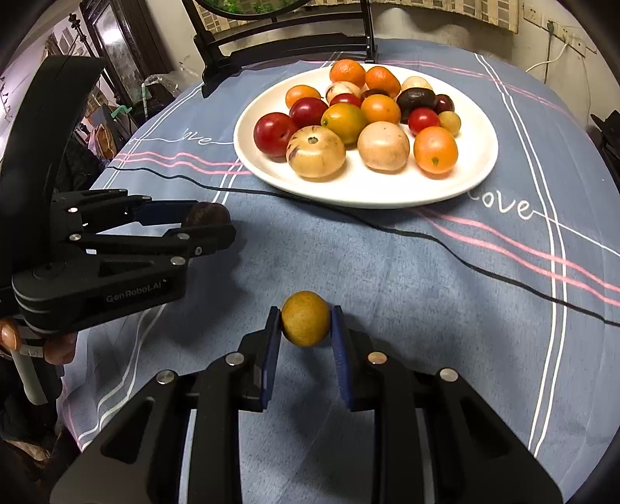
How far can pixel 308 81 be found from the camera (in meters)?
0.249

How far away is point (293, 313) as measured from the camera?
11.1 centimetres

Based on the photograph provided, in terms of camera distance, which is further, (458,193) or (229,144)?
(229,144)

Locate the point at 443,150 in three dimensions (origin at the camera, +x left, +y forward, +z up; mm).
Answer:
(-99, 140, 74)

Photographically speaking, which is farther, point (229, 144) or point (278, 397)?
point (229, 144)

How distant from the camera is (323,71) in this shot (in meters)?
0.247

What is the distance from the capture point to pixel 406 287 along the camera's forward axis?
0.135 metres

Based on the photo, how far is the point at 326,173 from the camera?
0.561ft

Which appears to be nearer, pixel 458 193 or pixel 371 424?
pixel 371 424

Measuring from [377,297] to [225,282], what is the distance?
0.107 meters

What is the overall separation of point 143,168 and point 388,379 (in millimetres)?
387

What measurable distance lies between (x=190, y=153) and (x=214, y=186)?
0.093 meters

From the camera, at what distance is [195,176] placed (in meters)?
0.235

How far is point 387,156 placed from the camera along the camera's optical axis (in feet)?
0.521

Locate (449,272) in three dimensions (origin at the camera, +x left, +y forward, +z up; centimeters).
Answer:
(-8.8, 12.8, -1.2)

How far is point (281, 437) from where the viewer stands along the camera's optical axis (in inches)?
4.21

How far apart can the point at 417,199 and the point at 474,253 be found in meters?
0.059

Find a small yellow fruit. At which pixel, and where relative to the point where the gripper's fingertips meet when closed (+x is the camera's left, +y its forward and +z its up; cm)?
[305, 319], offset (0.2, -2.0, 0.5)
